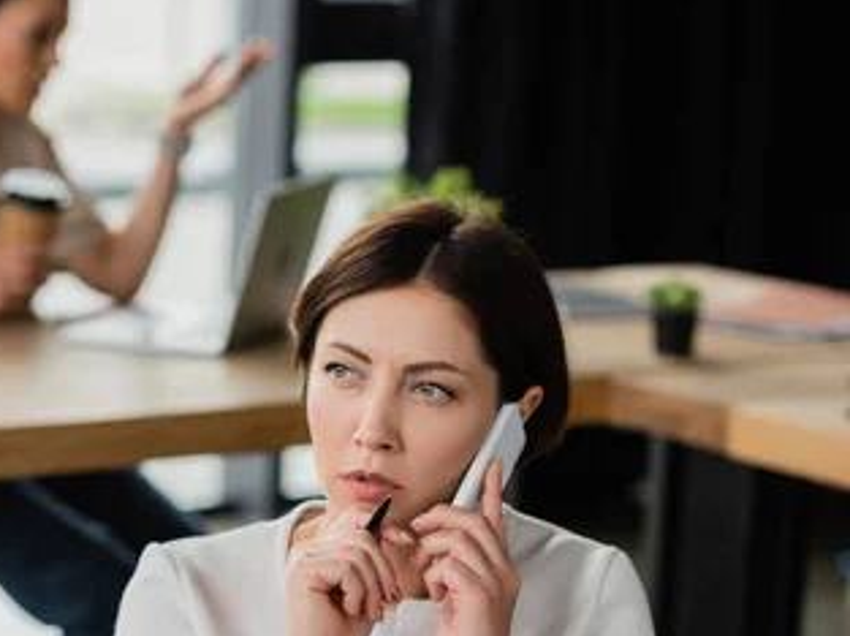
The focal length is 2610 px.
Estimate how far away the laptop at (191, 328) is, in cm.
367.4
